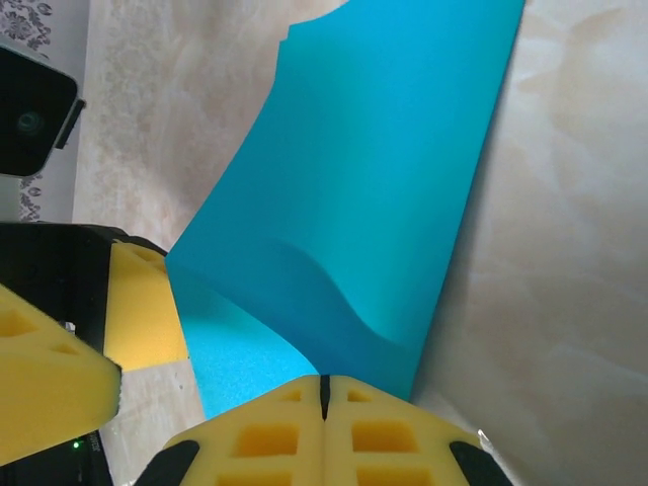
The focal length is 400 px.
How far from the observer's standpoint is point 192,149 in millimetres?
224

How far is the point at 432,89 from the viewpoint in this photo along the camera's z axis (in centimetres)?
9.7

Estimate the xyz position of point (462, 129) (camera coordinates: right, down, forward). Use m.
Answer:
(0.032, -0.027, 0.092)

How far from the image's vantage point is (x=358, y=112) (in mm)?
115

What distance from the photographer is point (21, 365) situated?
85 mm

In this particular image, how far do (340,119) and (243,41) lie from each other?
0.093m

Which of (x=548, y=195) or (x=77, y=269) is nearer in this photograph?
(x=548, y=195)

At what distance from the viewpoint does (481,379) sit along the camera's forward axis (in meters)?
0.091

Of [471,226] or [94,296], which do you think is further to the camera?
[94,296]

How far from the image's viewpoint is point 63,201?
22.61 inches

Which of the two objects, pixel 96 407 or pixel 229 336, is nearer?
pixel 96 407

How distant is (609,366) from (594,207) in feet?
0.097

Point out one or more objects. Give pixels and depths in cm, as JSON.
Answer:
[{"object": "paper", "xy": [385, 182], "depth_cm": 10.7}]

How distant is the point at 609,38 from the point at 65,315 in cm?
20.6

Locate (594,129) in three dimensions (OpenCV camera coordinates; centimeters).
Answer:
(5.1, -2.2, 7.5)

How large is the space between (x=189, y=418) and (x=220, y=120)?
163mm

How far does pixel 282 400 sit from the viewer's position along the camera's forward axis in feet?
0.257

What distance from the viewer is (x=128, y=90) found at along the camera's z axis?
335mm
